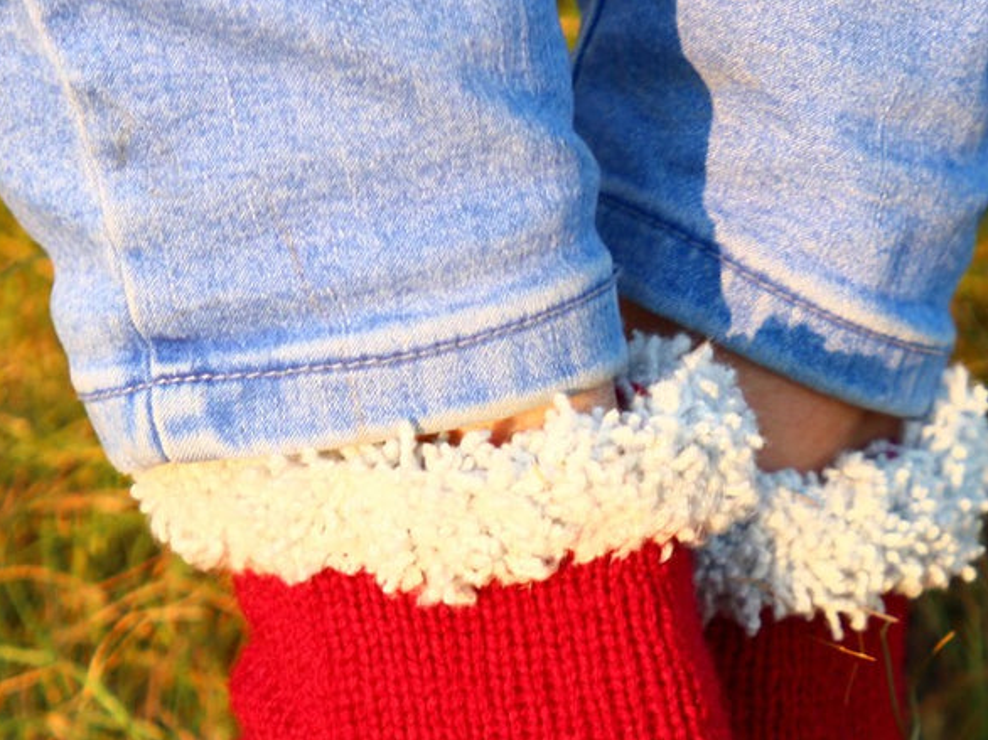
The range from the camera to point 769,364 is 64.9 centimeters.
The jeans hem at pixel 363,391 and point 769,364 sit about 12.2 centimeters from each other.
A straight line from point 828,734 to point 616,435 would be 14.1 centimeters long.
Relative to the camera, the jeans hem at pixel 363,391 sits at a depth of 57.4 centimeters.
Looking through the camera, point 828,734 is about 69.8 centimeters away.
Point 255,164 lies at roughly 55.5 centimeters from the camera.
